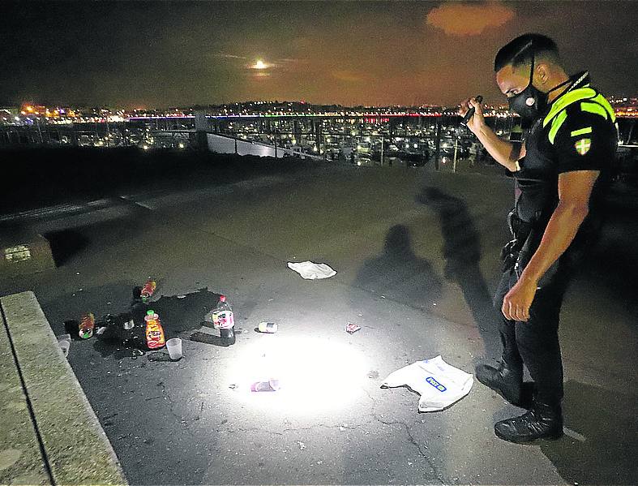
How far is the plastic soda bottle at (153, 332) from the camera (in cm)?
340.2
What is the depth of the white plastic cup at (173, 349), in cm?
326.4
